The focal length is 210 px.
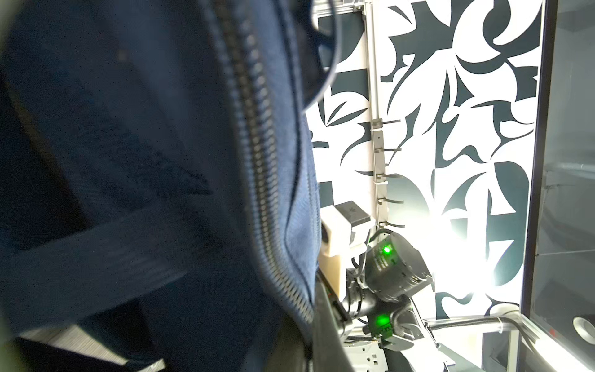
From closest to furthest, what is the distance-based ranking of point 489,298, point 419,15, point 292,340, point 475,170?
point 292,340 → point 419,15 → point 475,170 → point 489,298

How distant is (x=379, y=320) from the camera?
25.5 cm

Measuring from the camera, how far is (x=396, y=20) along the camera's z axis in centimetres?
58.2

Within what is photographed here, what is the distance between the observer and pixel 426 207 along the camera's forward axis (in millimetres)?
678

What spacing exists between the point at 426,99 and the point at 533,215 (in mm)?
501

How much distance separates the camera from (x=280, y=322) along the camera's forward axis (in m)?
0.07

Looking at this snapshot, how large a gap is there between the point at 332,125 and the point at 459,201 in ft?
1.53

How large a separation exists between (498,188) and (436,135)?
0.849 ft

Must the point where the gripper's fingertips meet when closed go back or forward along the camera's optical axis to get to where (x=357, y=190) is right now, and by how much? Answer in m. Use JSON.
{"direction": "forward", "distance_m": 0.593}

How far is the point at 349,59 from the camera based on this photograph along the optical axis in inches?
24.32

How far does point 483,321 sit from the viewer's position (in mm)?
737

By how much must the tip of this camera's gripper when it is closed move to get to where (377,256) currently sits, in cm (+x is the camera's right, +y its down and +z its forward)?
(8.2, 2.8, 13.3)

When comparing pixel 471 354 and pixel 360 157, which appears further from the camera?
pixel 471 354

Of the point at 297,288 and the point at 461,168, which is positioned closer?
the point at 297,288

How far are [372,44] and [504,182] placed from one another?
1.867 ft

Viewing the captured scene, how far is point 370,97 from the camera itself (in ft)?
2.06

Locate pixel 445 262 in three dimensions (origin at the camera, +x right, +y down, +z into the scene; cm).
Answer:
(48.6, 26.8, 71.2)

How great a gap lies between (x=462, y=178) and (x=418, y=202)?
5.80 inches

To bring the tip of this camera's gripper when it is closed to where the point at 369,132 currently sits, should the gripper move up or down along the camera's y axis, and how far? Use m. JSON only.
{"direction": "up", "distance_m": 0.185}

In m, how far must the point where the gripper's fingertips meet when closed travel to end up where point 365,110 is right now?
0.63

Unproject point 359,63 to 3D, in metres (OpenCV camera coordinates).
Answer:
(0.165, -0.319, 0.618)

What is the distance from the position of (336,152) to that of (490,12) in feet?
1.78

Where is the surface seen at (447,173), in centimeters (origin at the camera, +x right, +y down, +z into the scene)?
(45.3, -1.6, 65.4)

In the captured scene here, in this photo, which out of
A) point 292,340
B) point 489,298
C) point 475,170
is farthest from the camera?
point 489,298

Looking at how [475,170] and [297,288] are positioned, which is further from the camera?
[475,170]

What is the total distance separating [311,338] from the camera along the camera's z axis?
0.06 metres

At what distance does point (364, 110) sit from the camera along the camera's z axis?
0.64 metres
